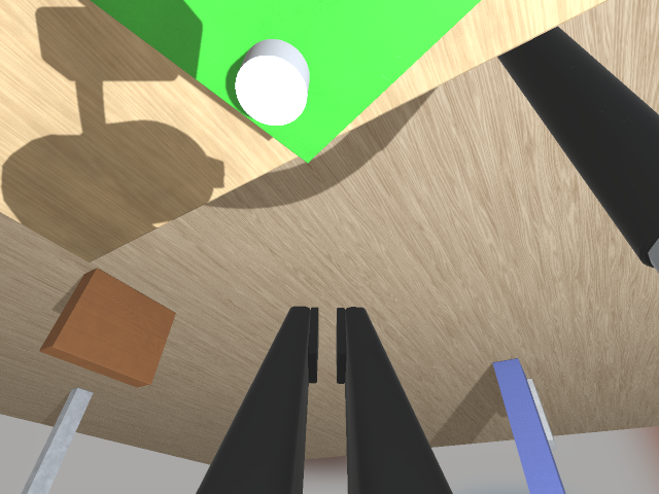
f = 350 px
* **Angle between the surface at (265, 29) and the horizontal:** 0°
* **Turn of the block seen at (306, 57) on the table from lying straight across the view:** 43°
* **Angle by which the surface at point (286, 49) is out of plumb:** 0°
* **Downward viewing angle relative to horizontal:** 41°
